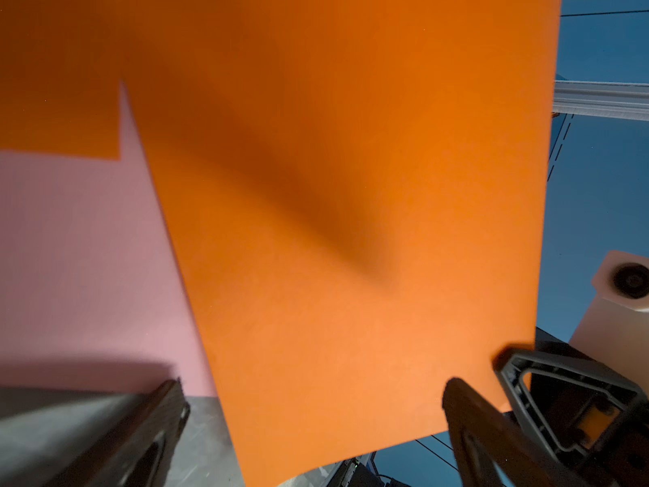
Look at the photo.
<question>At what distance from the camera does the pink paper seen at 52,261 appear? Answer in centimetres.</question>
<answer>about 6.0 centimetres</answer>
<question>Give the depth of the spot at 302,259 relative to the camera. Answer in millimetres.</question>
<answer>about 104 millimetres</answer>
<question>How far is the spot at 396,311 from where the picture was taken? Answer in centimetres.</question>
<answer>about 12.7 centimetres</answer>
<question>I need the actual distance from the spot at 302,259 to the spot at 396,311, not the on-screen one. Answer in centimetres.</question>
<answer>about 5.3 centimetres</answer>
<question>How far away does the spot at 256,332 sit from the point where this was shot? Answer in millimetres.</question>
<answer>about 107 millimetres</answer>
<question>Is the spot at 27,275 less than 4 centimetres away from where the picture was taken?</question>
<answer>no</answer>
